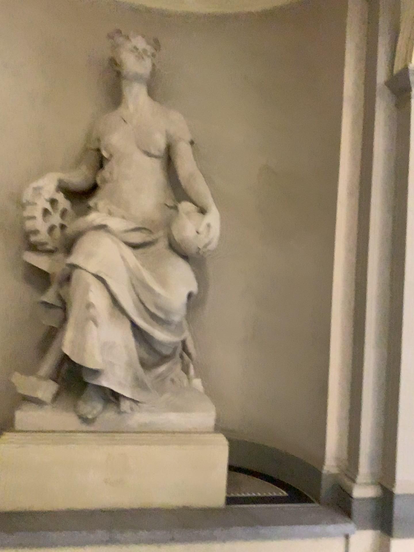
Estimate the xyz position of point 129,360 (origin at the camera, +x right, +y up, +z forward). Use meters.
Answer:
(-0.54, -0.59, 3.18)

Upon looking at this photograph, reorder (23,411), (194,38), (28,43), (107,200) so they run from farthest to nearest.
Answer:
(194,38), (28,43), (107,200), (23,411)

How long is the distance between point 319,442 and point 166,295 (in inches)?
68.5

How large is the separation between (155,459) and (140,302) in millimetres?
1105

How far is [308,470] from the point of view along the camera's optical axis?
3.58m

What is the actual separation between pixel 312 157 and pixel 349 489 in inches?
104

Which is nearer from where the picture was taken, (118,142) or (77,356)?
(77,356)

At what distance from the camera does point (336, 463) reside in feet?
11.5

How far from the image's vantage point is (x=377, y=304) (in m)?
3.38

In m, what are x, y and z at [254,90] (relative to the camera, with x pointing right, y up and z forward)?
(0.44, 1.74, 4.33)

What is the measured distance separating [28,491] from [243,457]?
6.02 ft

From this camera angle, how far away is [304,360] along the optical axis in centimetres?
384

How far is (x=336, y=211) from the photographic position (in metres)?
3.56

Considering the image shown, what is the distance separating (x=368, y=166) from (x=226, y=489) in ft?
8.85

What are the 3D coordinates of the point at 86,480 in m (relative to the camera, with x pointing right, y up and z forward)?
(-0.82, -1.40, 3.11)

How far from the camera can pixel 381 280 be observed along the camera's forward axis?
338 centimetres

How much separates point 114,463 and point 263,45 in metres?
3.84

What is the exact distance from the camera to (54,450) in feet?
10.1

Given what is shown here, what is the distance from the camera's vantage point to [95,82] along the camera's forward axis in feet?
14.1

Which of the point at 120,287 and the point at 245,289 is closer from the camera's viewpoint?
the point at 120,287

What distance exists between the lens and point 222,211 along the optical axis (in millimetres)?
4359

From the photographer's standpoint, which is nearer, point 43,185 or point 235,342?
point 43,185

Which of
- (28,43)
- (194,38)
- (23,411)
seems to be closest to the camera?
(23,411)
